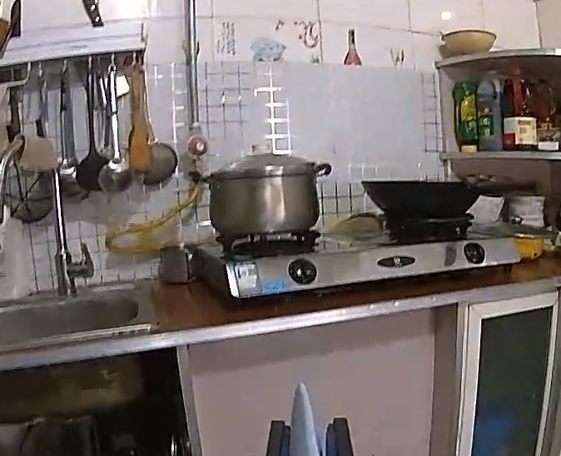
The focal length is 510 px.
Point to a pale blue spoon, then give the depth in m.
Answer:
(308, 447), 0.098 m

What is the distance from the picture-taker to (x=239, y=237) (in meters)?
1.106

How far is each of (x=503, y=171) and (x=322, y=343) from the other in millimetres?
1089

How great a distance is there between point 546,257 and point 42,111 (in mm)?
1473

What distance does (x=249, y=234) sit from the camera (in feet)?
3.590

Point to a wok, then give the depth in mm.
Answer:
(423,197), 1213 mm

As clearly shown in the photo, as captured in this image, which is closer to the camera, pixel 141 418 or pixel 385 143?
pixel 141 418

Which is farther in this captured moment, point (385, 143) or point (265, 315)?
point (385, 143)

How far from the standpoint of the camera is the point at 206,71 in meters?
1.416

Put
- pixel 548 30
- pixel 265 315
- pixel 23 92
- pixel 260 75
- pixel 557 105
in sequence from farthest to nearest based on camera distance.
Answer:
pixel 548 30, pixel 557 105, pixel 260 75, pixel 23 92, pixel 265 315

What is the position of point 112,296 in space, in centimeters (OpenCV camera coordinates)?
(-39.1, 15.1, 114.6)

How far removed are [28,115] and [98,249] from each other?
42.1cm

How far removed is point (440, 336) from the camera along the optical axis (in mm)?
1085

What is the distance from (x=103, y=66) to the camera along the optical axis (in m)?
1.271

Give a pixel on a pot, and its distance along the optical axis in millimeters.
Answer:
(265,193), 1082 millimeters

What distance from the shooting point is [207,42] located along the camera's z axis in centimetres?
141.1

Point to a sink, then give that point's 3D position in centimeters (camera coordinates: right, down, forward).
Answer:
(40, 318), at (-52.1, 17.8, 101.4)

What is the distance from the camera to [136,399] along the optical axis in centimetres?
95.5

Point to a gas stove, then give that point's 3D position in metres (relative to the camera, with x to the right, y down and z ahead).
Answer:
(356, 264), at (0.154, 0.072, 1.033)

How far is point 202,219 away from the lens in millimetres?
1422

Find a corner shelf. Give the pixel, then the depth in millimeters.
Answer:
(556, 156), 1377 millimeters

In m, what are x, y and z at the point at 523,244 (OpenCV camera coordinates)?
(0.672, 0.028, 1.320)

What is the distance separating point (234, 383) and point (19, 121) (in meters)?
0.906
